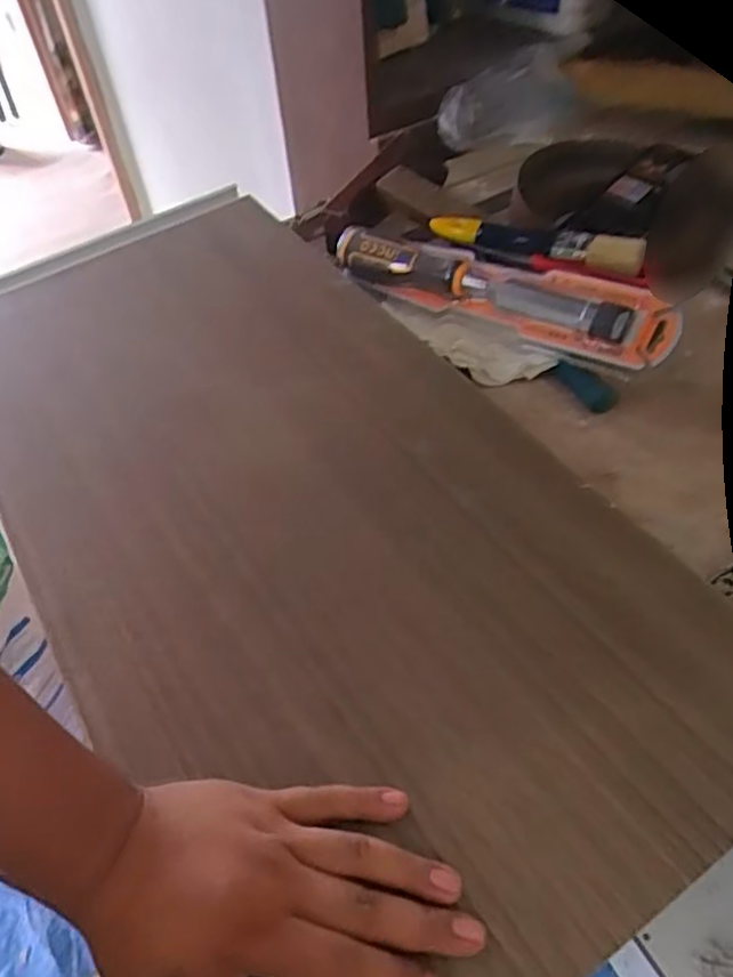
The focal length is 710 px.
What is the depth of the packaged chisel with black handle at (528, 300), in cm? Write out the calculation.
Endpoints: (334, 257), (680, 338)
Real span ~ 30.4 cm
Span in pixels = sqrt((680 - 334)**2 + (338 - 257)**2) = 355 px
Depth = focal length * real span / span in pixels = 710 * 30.4 / 355 = 60.8 cm
